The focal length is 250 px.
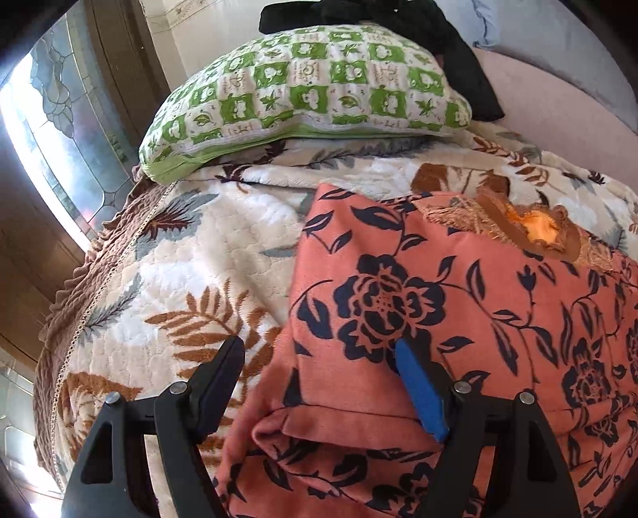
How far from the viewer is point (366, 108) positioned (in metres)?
0.242

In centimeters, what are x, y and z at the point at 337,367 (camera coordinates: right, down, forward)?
(1.0, 4.7, 11.5)

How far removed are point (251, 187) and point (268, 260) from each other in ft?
0.409

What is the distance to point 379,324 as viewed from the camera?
5.00 inches

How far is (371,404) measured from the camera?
0.102 meters

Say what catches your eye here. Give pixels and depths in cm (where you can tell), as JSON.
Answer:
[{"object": "window", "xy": [52, 132]}, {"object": "green-and-white checked pillow", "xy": [311, 88], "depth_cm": 22.8}, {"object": "leaf-patterned blanket", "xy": [191, 263], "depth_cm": 22.7}, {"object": "folded sleeve hem", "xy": [343, 418], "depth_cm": 10.0}]

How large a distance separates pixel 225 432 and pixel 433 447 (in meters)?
0.122

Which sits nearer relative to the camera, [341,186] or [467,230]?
[467,230]

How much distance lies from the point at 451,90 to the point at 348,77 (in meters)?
0.135

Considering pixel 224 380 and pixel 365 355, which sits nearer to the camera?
pixel 224 380

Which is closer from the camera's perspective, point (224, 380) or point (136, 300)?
point (224, 380)

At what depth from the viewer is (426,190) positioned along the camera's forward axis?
0.236m

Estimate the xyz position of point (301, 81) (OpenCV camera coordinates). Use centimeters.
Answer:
(-1.9, -23.0, 22.4)

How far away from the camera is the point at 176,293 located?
0.680 ft

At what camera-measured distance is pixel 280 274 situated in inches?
7.91

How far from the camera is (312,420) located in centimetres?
10.1

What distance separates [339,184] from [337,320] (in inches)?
6.32

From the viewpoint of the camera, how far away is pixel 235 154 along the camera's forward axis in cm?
31.4
